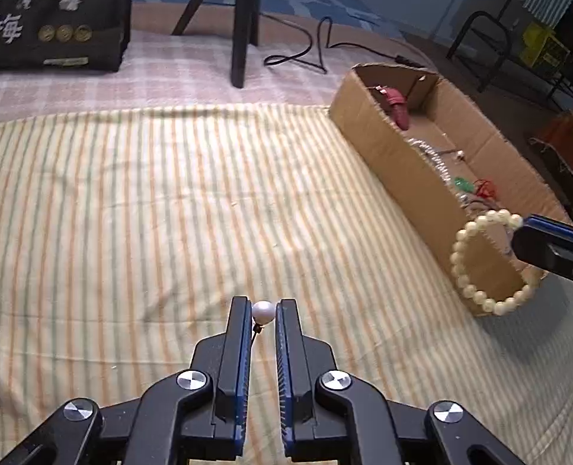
Can the camera see the small white pearl earring right now?

Yes

Estimate the camera's range to the striped sheet located at (82, 228). I need it in mm. Roughly is fine. Digits only.

209

Distance from pixel (65, 23) to pixel (391, 229)? I need it in mm. Roughly is fine. Digits only.

352

